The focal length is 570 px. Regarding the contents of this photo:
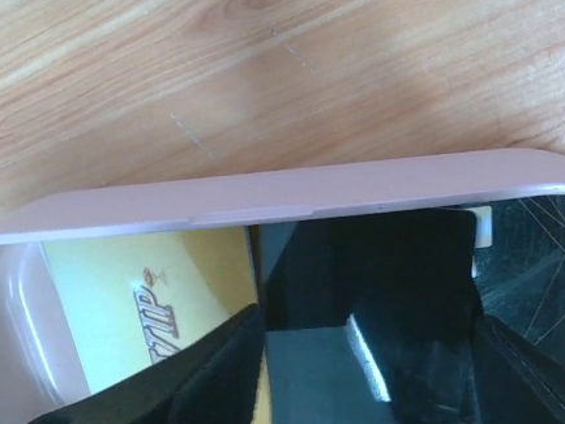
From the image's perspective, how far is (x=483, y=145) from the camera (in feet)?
0.47

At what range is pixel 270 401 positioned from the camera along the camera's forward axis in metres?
0.16

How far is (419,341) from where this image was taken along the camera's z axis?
0.14 m

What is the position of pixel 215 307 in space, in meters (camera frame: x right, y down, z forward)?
(-0.017, 0.026, 0.155)

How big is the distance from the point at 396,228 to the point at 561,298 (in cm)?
4.9

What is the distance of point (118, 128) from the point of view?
0.532 ft

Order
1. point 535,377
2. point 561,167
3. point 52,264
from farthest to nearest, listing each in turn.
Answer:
point 52,264 → point 561,167 → point 535,377

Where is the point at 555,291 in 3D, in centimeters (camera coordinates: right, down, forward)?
(7.0, 2.0, 13.5)

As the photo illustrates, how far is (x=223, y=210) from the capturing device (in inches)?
4.71

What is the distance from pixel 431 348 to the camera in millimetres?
142

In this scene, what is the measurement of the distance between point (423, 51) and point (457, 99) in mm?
15

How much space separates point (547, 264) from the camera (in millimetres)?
133

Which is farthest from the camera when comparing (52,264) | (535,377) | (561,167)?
(52,264)

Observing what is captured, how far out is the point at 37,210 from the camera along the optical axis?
0.15 m

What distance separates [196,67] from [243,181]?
3.5cm

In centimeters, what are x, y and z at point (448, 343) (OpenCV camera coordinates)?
(4.3, 3.4, 14.0)

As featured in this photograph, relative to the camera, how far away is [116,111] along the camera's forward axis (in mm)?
161

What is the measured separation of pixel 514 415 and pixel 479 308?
1.70 inches

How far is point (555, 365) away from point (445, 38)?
8.4cm

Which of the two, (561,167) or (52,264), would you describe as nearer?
(561,167)

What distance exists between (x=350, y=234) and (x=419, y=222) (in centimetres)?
1.7

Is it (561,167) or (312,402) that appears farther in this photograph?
(312,402)
